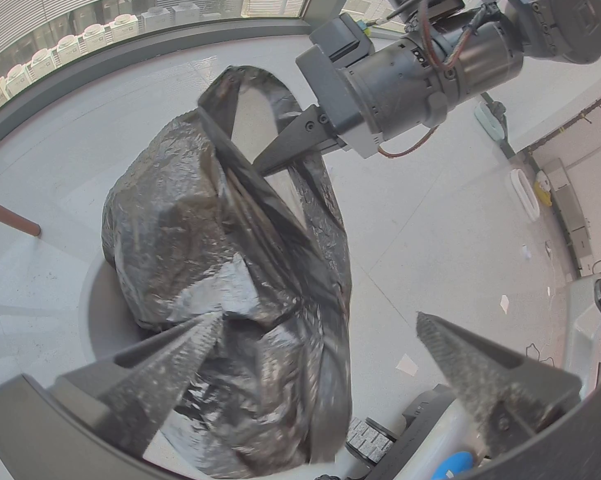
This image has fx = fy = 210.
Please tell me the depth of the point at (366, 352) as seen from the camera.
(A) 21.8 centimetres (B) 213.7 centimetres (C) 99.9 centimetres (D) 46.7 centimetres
(D) 46.7 centimetres
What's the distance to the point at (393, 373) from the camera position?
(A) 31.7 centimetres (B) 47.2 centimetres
(B) 47.2 centimetres
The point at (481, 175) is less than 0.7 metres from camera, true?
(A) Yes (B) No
(B) No
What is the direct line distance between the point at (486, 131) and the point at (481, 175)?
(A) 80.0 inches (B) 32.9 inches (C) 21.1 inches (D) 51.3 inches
(B) 32.9 inches
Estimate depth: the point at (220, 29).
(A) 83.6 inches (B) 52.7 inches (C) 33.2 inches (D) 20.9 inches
(D) 20.9 inches
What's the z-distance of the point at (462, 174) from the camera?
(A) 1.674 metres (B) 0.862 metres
(B) 0.862 metres
